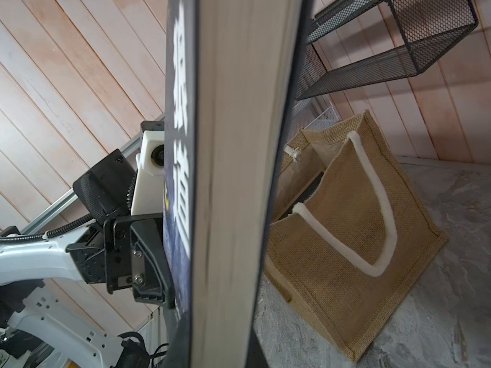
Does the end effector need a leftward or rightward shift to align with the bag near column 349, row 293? Looks like right.
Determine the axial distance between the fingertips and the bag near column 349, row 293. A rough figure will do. The bag near column 349, row 293: 20 cm.
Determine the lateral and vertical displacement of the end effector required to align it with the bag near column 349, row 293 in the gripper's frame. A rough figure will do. It's 19 cm to the right and 22 cm down in the gripper's frame.
